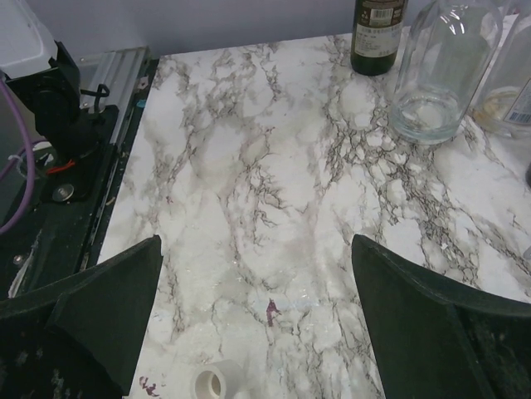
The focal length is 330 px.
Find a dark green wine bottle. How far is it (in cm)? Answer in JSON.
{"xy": [377, 29], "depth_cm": 46.9}
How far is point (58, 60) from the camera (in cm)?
39.3
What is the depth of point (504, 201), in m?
0.374
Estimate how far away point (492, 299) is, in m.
0.075
